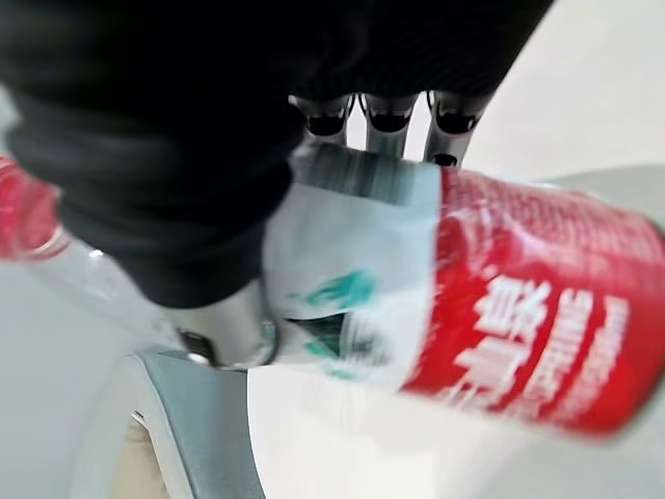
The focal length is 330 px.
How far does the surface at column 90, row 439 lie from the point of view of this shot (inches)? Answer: About 31 inches.
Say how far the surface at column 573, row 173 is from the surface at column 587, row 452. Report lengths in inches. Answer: About 6 inches.
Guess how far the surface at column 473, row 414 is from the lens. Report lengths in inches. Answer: About 3 inches.
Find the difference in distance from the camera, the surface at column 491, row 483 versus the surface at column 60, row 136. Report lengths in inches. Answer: About 4 inches.
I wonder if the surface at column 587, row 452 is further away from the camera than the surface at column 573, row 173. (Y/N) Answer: N.
